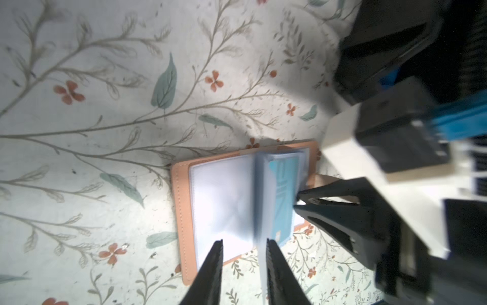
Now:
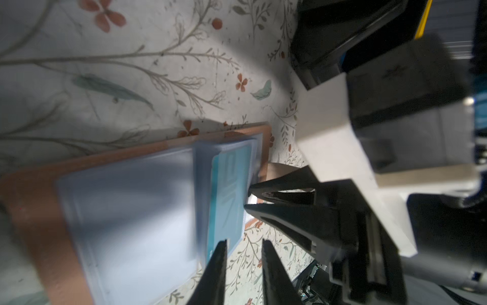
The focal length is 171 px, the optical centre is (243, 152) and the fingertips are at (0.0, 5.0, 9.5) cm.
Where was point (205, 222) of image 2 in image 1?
[260, 209]
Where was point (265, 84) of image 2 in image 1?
[311, 108]
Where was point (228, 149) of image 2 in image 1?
[279, 157]
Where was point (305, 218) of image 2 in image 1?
[342, 214]
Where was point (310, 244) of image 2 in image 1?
[349, 240]
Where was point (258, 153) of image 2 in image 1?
[306, 164]
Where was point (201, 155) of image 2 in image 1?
[260, 161]
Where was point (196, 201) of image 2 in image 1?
[254, 193]
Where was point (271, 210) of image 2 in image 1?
[315, 209]
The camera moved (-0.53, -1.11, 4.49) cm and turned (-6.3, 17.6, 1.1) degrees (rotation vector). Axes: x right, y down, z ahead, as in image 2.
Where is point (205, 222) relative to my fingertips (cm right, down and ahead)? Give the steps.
Same point in image 1: (260, 209)
Lens distortion: small
Corrected for the turn = (260, 209) rotated by (6.3, -17.6, -1.1) degrees = (208, 190)
Disparity in y = 190 - 222 = -32 px
Pixels from centre = 190 - 152 = 38 px
Depth = (focal length * move down - pixels from centre * move ahead) / disparity = (171 * (-1.11) - 38 * 4.49) / (-32) = (-189.81 - 170.62) / (-32) = -360.43 / (-32) = 11.3 cm
Right of the camera ≈ -2.5 cm
Down from the camera ≈ 4.3 cm
From the fingertips = (right, down, depth) - fingertips = (-2.5, 4.3, 11.3) - (0.0, 5.0, 9.5) = (-2.5, -0.7, 1.8) cm
Between the fingers? no
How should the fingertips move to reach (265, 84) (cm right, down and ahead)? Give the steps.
Same point in image 1: (311, 108)
Lens distortion: small
Corrected for the turn = (311, 108) rotated by (6.3, -17.6, -1.1) degrees = (255, 90)
Disparity in x = 255 - 265 = -10 px
Pixels from centre = 255 - 243 = 12 px
Depth = (focal length * move right - pixels from centre * move ahead) / disparity = (171 * (-0.53) - 12 * 4.49) / (-10) = (-90.63 - 53.88) / (-10) = -144.51 / (-10) = 14.5 cm
Right of the camera ≈ 1.9 cm
Down from the camera ≈ -5.4 cm
From the fingertips = (right, down, depth) - fingertips = (1.9, -5.4, 14.5) - (0.0, 5.0, 9.5) = (1.9, -10.4, 5.0) cm
Between the fingers? no
